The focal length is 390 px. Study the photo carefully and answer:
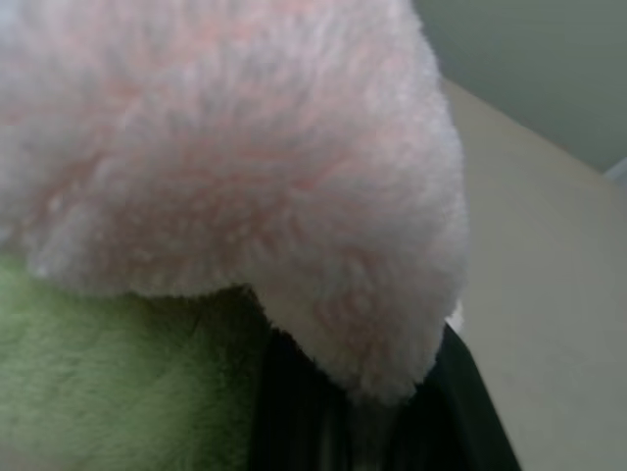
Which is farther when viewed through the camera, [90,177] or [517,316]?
[517,316]

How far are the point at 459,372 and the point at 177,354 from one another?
0.173ft

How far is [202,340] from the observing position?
0.254 ft

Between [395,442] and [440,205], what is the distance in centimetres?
3.9

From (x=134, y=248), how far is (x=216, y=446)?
38 mm

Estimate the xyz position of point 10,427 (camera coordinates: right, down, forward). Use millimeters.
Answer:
(-61, 39, 77)

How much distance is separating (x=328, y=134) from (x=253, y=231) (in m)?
0.019

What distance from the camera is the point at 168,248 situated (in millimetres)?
60

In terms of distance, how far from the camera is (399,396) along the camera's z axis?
0.060 metres

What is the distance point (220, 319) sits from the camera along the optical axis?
8.0cm

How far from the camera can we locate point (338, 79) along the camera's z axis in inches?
2.31

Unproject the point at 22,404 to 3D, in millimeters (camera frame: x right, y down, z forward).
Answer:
(-58, 33, 75)

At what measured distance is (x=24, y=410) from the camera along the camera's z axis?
7.5cm

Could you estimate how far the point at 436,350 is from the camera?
0.062 m

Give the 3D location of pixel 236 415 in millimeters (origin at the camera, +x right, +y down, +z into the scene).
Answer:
(-15, 35, 75)

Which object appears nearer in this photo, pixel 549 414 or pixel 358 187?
pixel 358 187

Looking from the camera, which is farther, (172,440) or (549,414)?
(549,414)

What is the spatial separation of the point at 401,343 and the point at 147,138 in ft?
0.158

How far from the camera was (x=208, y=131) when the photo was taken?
57 millimetres

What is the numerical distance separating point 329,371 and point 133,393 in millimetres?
43

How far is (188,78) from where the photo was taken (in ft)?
0.180
